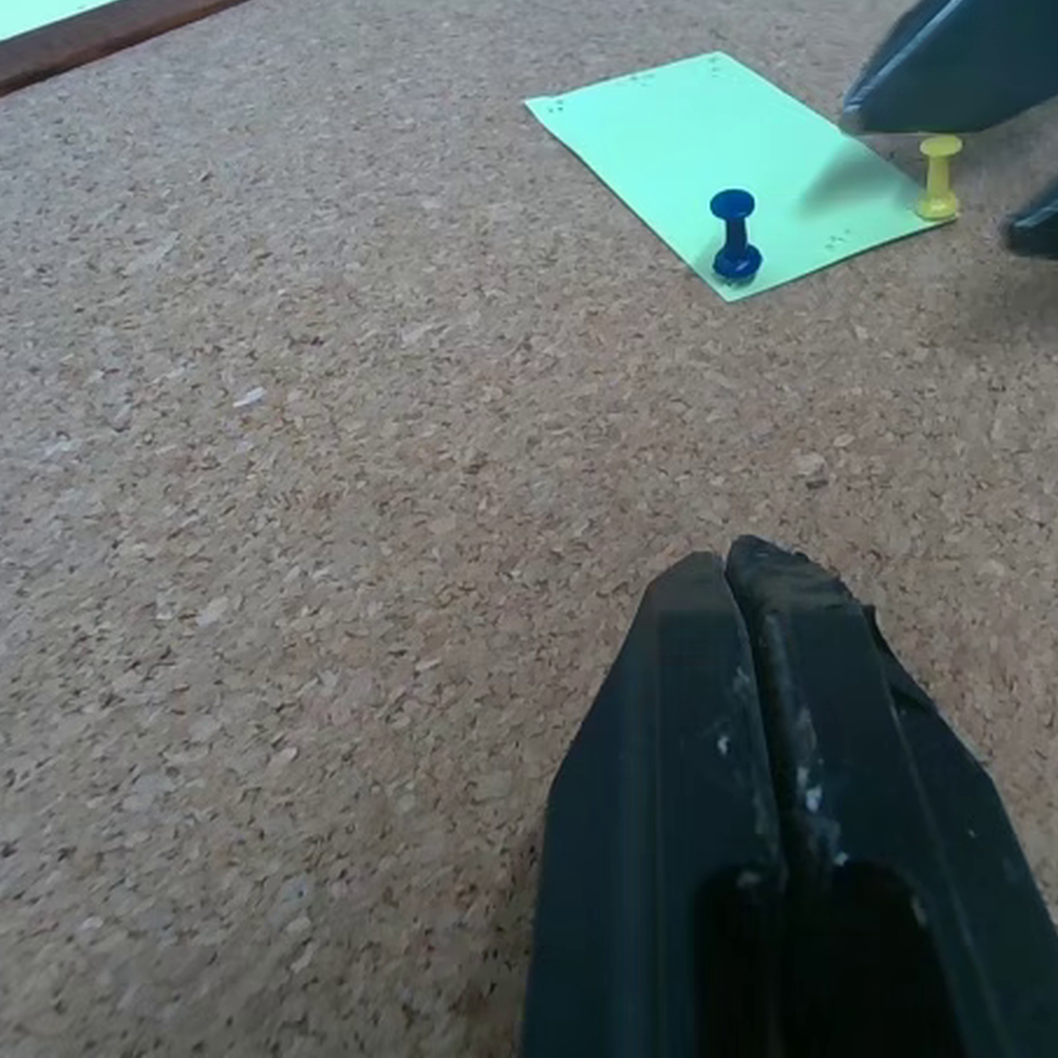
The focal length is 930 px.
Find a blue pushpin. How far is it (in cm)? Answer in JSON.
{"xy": [732, 234], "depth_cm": 14.3}
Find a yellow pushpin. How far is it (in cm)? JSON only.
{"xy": [937, 173], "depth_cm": 15.7}
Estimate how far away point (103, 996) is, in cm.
7.8
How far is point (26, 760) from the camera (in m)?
0.092
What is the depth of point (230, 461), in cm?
12.0
